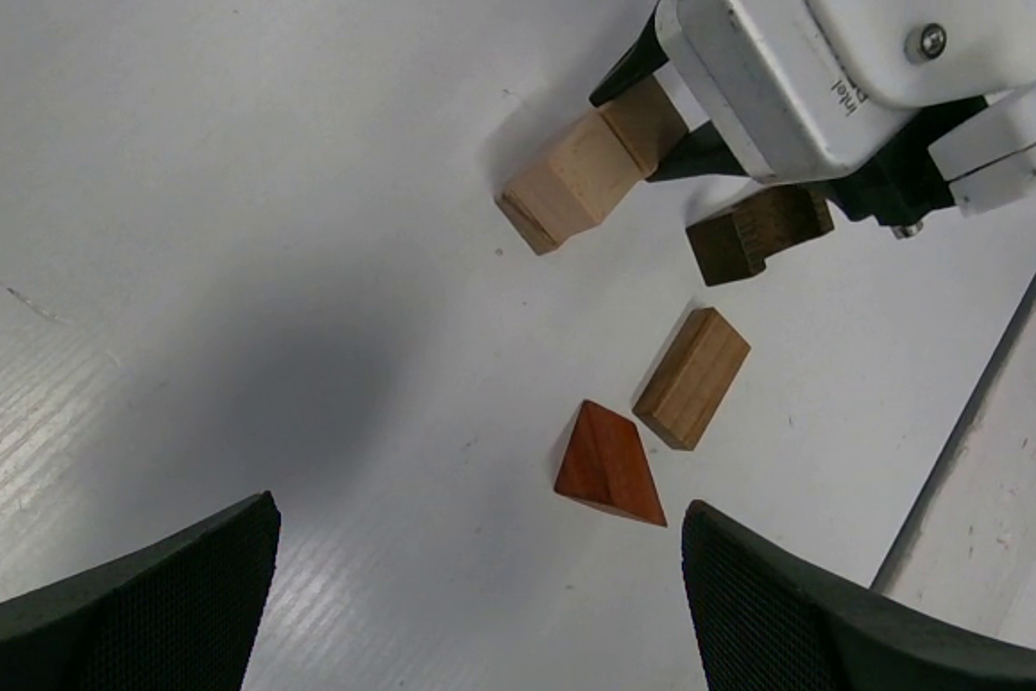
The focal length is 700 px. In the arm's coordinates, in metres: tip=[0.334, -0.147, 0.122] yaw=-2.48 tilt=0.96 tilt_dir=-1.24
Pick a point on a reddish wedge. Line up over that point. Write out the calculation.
Reddish wedge: pixel (609, 464)
Going straight down, the gripper lands at: (351, 477)
Error right in the picture ≈ 0.095 m
Error up in the picture ≈ 0.006 m
Picture right, in the arm's axes = (cos(yaw), sin(yaw)) = (cos(-2.48), sin(-2.48)) = (-0.789, -0.614)
Picture up, in the arm's axes = (-sin(yaw), cos(yaw)) = (0.614, -0.789)
Move = error right × picture right + error up × picture up = 0.095 × (-0.789, -0.614) + 0.006 × (0.614, -0.789) = (-0.071, -0.063) m
Target = tip + move = (0.334, -0.147) + (-0.071, -0.063) = (0.263, -0.210) m
Distance to move = √((-0.071)² + (-0.063)²) = 0.095 m
Lined up before the move (within 0.02 m)? 0.095 ≥ 0.02, so no
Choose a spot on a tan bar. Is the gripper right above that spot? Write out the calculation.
Tan bar: pixel (691, 376)
Going straight down, the gripper lands at: (351, 477)
Error right in the picture ≈ 0.146 m
Error up in the picture ≈ 0.044 m
Picture right, in the arm's axes = (cos(yaw), sin(yaw)) = (cos(-2.48), sin(-2.48)) = (-0.789, -0.614)
Picture up, in the arm's axes = (-sin(yaw), cos(yaw)) = (0.614, -0.789)
Move = error right × picture right + error up × picture up = 0.146 × (-0.789, -0.614) + 0.044 × (0.614, -0.789) = (-0.088, -0.124) m
Target = tip + move = (0.334, -0.147) + (-0.088, -0.124) = (0.246, -0.271) m
Distance to move = √((-0.088)² + (-0.124)²) = 0.152 m
Lined up (within 0.02 m)? 0.152 ≥ 0.02, so no
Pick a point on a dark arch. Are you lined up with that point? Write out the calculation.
Dark arch: pixel (757, 233)
Going straight down, the gripper lands at: (351, 477)
Error right in the picture ≈ 0.183 m
Error up in the picture ≈ 0.112 m
Picture right, in the arm's axes = (cos(yaw), sin(yaw)) = (cos(-2.48), sin(-2.48)) = (-0.789, -0.614)
Picture up, in the arm's axes = (-sin(yaw), cos(yaw)) = (0.614, -0.789)
Move = error right × picture right + error up × picture up = 0.183 × (-0.789, -0.614) + 0.112 × (0.614, -0.789) = (-0.076, -0.201) m
Target = tip + move = (0.334, -0.147) + (-0.076, -0.201) = (0.258, -0.348) m
Distance to move = √((-0.076)² + (-0.201)²) = 0.215 m
Lined up (within 0.02 m)? 0.215 ≥ 0.02, so no
